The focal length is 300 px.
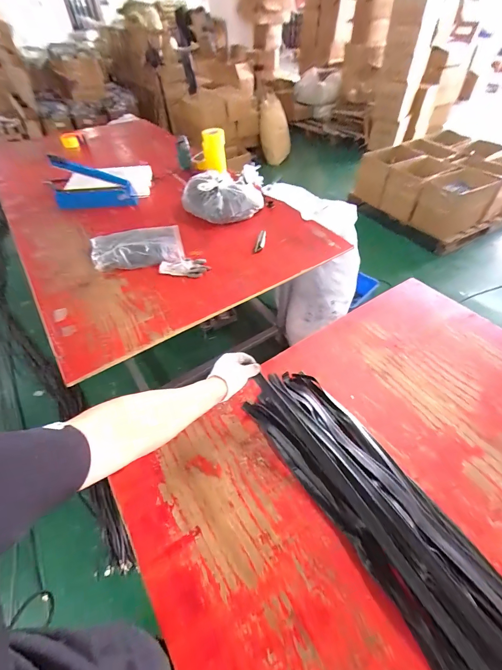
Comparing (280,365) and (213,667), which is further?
(280,365)

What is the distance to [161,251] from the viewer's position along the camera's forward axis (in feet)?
4.199

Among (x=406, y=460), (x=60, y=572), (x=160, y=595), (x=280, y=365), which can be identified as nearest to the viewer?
(x=160, y=595)

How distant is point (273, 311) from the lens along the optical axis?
1.882 metres

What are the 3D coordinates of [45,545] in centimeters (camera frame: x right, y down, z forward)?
(-80.5, 82.6, 118.4)

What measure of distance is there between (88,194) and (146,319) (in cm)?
103.5

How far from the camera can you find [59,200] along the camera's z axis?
1.670m

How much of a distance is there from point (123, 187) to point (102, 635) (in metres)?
1.785

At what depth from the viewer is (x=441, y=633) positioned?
1.702ft

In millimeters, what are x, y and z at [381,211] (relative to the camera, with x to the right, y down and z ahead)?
(984, -926, 2273)

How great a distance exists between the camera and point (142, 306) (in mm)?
1131

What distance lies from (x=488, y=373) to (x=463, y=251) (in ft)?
6.026

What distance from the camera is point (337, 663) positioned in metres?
0.514

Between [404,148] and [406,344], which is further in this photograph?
[404,148]

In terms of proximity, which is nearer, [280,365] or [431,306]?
[280,365]

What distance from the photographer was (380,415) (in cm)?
80.6

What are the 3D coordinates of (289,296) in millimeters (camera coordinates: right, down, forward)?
(203, -203, 1592)

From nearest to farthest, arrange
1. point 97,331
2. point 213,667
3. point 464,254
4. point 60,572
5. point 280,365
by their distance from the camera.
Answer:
1. point 213,667
2. point 280,365
3. point 97,331
4. point 60,572
5. point 464,254

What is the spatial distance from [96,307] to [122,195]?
834mm

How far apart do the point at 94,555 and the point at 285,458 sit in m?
1.027

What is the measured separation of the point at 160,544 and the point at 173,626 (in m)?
0.131

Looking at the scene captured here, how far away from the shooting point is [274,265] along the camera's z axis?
121.3 centimetres

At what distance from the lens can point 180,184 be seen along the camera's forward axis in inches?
62.09
